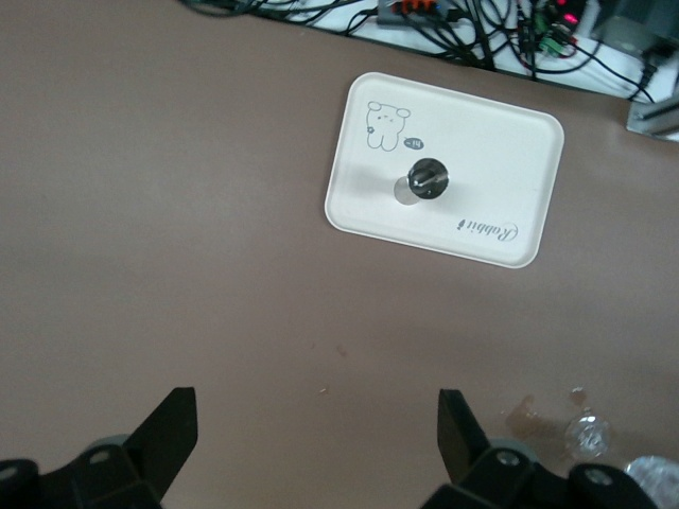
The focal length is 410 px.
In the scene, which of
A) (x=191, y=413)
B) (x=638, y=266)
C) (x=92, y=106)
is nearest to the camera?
(x=191, y=413)

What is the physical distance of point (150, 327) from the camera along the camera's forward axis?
1.887ft

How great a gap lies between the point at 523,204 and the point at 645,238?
19.0 cm

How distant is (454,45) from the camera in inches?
22.35

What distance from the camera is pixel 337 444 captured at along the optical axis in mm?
595

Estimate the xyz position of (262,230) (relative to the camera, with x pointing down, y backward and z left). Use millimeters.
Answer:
(-40, -573, 112)

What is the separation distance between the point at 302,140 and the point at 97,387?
45.3cm

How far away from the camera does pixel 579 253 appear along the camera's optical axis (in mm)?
591

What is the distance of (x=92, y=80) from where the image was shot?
0.553 metres

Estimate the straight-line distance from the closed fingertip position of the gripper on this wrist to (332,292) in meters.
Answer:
0.418

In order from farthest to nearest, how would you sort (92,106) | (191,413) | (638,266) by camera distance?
1. (638,266)
2. (92,106)
3. (191,413)

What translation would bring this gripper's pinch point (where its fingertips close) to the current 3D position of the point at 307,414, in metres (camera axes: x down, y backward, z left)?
(0.161, -0.426, 0.041)

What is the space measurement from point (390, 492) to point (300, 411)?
181 mm

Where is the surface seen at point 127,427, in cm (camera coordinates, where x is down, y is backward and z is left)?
(24.1, -58.2, 30.7)

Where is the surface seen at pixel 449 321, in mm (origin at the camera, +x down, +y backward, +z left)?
(90, -590, -153)

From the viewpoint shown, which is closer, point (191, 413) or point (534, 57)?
point (191, 413)

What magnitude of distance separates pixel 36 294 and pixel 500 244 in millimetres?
654

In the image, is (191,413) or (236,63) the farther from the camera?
(236,63)

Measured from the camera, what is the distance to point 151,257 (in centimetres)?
57.0

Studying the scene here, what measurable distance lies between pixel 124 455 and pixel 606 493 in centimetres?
11.7

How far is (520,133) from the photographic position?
0.577 metres

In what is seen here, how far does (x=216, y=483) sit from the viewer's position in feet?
1.939

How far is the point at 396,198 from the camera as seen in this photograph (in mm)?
577

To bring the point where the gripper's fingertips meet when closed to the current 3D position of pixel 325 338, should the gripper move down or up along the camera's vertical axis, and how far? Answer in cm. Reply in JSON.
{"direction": "down", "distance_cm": 5.1}

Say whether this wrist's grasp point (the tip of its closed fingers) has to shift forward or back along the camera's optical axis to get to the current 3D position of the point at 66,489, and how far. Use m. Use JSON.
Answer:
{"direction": "back", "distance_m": 0.064}

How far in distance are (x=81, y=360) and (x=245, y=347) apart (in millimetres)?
231

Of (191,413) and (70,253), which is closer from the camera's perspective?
(191,413)
